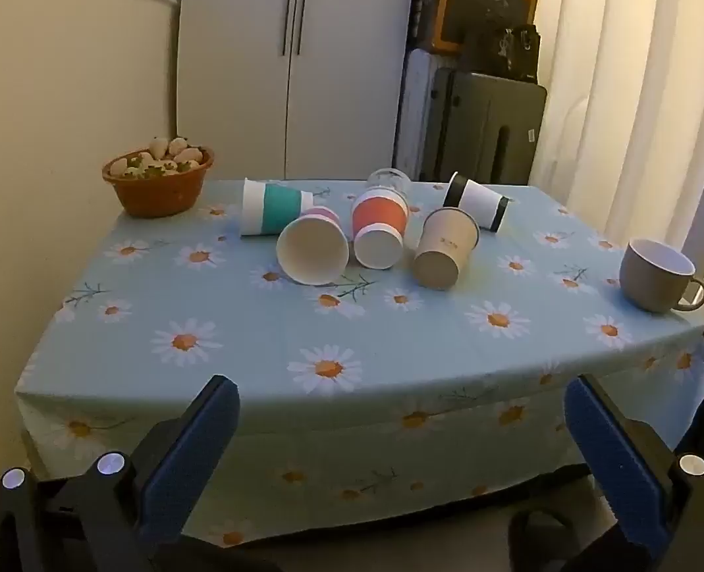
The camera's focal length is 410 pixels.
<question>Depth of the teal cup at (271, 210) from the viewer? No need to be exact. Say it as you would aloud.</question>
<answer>nineteen inches</answer>
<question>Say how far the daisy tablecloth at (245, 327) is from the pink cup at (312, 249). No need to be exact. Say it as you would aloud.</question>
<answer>four inches</answer>
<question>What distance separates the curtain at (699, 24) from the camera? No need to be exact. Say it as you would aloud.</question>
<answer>twenty-three inches</answer>
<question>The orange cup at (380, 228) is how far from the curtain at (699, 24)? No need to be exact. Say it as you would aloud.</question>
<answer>forty-one inches</answer>
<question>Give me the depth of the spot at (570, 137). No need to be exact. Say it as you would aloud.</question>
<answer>forty-eight inches</answer>
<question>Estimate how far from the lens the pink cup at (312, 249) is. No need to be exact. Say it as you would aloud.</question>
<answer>sixteen inches</answer>
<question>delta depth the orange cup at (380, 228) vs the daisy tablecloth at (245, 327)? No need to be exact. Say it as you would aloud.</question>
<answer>three inches</answer>
